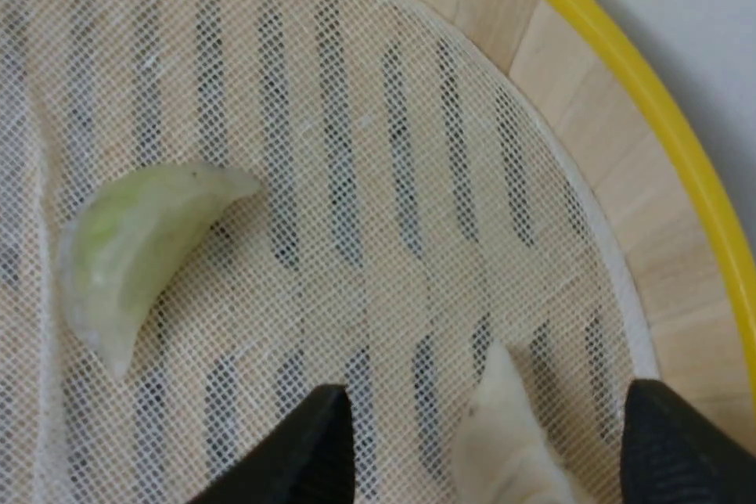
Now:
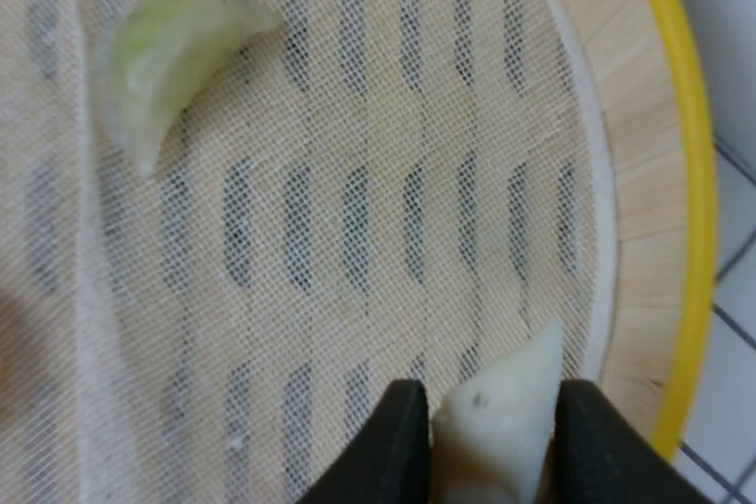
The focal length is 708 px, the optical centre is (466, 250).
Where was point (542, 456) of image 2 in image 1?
moved
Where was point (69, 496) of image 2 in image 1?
out of view
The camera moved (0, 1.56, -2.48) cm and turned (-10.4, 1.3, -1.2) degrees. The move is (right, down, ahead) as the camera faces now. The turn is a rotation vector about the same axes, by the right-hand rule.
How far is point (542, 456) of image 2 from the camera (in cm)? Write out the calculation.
In image 1: it moved, so can't triangulate
Depth ≈ 10.2 cm
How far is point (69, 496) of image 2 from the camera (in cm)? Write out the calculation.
In image 1: out of view, so can't triangulate
Depth ≈ 15.7 cm
